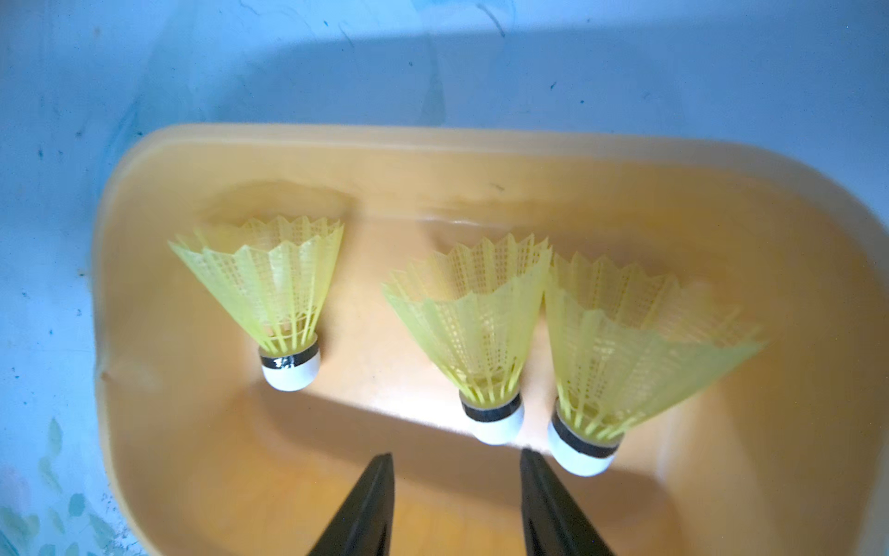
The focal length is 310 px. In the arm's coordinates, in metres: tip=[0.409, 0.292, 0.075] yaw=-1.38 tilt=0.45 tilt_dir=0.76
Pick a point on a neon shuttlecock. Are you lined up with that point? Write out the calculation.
Neon shuttlecock: pixel (264, 265)
Going straight down, the gripper lands at: (469, 417)
Error right in the image ≈ -0.079 m
Error up in the image ≈ 0.056 m
Image right, in the arm's axes = (cos(yaw), sin(yaw)) = (cos(-1.38), sin(-1.38)) = (0.190, -0.982)
Image up, in the arm's axes = (-sin(yaw), cos(yaw)) = (0.982, 0.190)
Move = error right · image right + error up · image up = -0.079 · (0.190, -0.982) + 0.056 · (0.982, 0.190) = (0.040, 0.088) m
Target = tip + move = (0.409, 0.292) + (0.040, 0.088) = (0.449, 0.380) m
Distance to move = √(0.040² + 0.088²) = 0.097 m
Lined up (within 0.02 m)? 0.097 ≥ 0.02, so no
